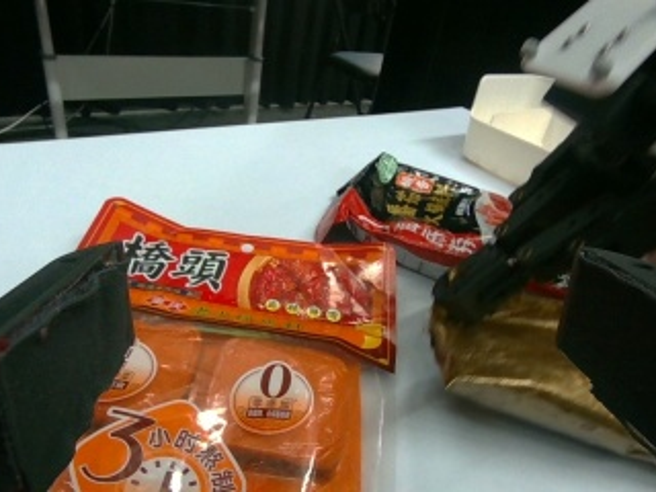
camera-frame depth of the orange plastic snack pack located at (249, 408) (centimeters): 18.0
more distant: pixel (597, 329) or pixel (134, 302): pixel (134, 302)
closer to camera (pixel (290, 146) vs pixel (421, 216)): pixel (421, 216)
